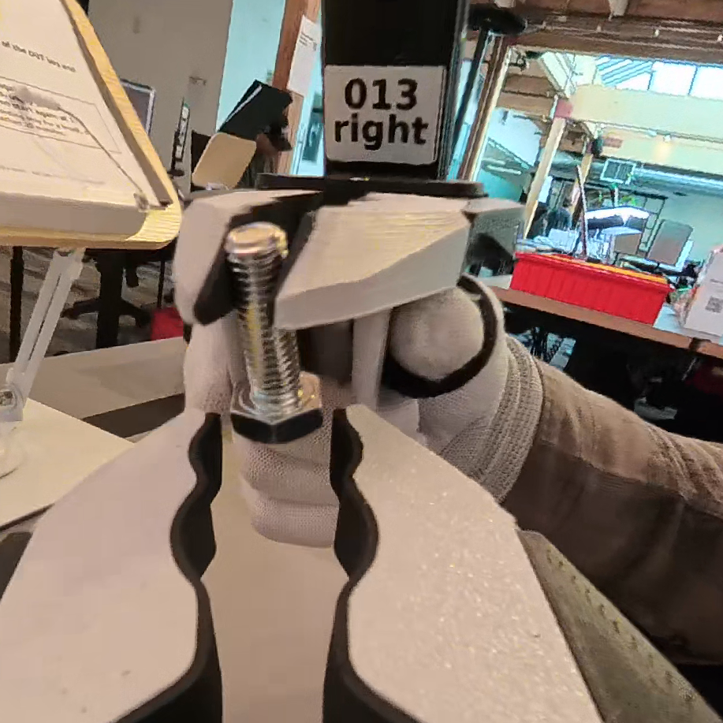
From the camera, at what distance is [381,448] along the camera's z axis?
11.2 centimetres

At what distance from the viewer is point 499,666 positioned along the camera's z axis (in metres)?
0.071

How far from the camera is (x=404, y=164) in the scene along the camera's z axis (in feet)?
0.796

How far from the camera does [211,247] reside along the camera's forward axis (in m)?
0.111

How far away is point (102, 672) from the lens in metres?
0.064

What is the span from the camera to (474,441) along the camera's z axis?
25.7 cm

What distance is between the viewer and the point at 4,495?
0.352 m

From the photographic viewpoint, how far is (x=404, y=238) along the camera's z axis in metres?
0.126
